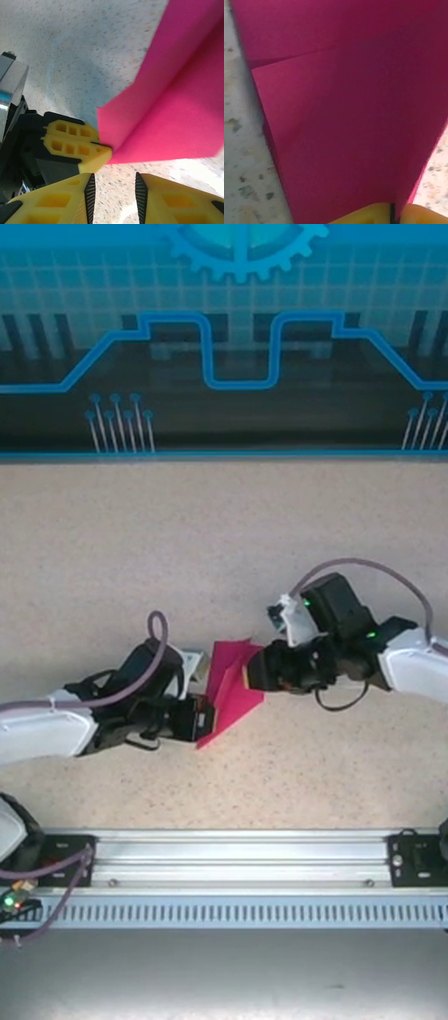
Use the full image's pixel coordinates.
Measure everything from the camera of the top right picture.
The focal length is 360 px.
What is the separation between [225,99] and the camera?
0.097 m

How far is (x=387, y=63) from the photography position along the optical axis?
11.2cm

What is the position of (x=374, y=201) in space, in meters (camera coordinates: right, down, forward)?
(0.012, 0.027, 0.111)

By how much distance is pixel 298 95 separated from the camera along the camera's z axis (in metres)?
0.105

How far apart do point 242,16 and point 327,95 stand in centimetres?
3.2

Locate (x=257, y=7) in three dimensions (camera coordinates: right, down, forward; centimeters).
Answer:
(-2.1, -2.8, 9.9)

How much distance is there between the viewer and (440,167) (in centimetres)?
12.4

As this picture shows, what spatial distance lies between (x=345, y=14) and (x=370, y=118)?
0.033 meters

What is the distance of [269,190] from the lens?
4.02 inches

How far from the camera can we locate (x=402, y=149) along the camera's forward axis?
0.112 metres

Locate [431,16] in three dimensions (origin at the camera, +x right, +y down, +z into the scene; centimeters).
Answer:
(3.0, -3.1, 11.0)

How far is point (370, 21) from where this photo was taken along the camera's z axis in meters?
0.111

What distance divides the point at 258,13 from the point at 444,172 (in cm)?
8.1

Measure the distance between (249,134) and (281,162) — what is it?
0.012m

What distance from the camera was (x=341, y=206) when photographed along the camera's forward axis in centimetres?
10.9

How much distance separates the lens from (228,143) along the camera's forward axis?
0.098 m

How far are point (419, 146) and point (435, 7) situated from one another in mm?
44

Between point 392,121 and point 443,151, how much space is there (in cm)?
2.6
